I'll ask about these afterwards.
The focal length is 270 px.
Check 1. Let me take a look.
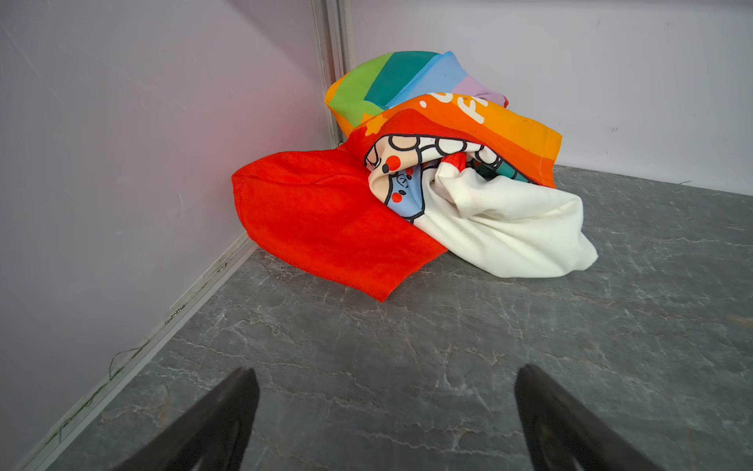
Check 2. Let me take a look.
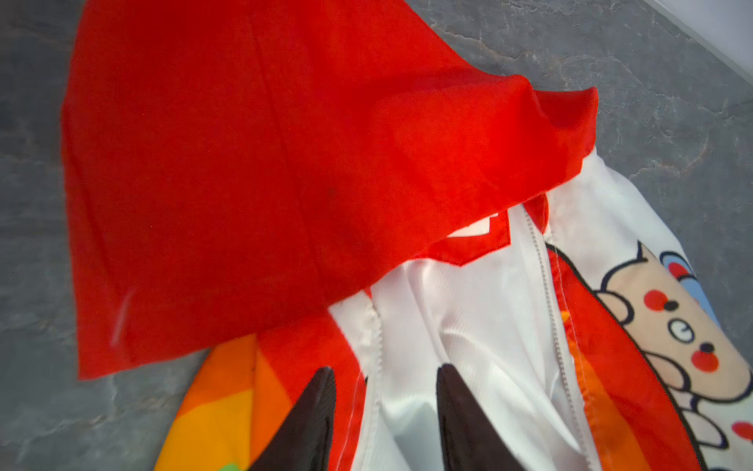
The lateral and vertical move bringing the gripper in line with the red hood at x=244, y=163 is 7 cm left and 5 cm up.
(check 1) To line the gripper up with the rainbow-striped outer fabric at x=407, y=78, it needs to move 3 cm right.
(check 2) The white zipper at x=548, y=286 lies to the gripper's right.
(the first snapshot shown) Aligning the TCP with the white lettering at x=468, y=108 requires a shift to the right.
